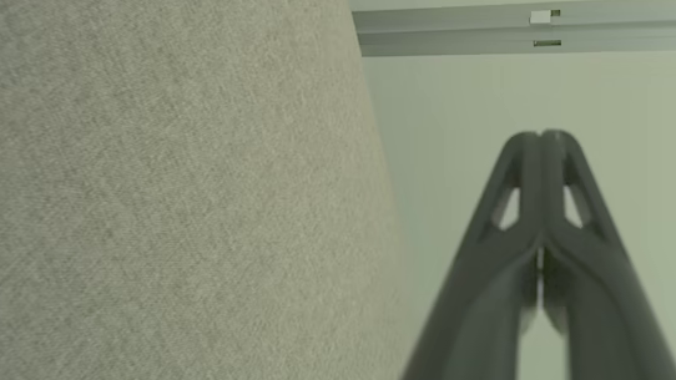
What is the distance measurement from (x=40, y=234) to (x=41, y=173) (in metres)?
0.02

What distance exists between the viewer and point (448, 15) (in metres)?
0.70

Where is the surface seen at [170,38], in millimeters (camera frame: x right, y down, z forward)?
(-56, -53, 231)

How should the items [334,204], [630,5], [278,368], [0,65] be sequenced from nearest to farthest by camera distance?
[0,65]
[278,368]
[334,204]
[630,5]

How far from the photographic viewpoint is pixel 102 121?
0.672ft

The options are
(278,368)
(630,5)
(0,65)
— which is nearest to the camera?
(0,65)

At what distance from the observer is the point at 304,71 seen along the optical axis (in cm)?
32.9

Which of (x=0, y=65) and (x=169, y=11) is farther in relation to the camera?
(x=169, y=11)

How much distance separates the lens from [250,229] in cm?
28.0

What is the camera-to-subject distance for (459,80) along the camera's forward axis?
75.1cm

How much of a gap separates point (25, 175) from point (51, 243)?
0.02 meters

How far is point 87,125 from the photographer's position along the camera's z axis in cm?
20.0

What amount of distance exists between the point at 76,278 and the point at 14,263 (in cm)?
2.0

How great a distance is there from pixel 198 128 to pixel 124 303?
66 mm

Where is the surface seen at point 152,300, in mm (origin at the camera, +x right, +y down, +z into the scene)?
(-57, 35, 228)

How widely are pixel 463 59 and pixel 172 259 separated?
565 millimetres

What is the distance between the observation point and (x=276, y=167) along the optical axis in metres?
0.30

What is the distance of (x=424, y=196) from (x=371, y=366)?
19.70 inches

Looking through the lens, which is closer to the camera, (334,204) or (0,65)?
(0,65)

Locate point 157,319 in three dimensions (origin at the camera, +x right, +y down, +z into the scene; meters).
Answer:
(-0.056, 0.042, 0.231)

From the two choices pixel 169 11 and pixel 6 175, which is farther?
pixel 169 11

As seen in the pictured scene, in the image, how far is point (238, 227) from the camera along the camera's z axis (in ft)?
0.90

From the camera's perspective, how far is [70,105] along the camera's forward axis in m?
0.19
